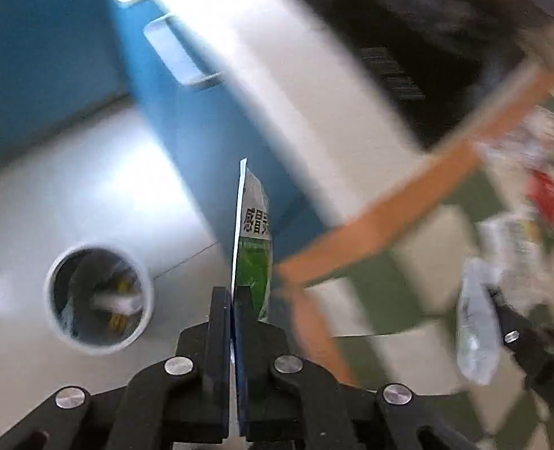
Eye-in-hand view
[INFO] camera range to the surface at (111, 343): 0.675m.
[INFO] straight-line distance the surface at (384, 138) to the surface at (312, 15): 0.179m.
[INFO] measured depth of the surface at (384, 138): 0.335m.
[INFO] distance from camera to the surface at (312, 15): 0.366m.
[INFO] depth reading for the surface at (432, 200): 0.303m.
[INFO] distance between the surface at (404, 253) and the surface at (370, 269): 0.032m.
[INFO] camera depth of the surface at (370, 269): 0.290m.
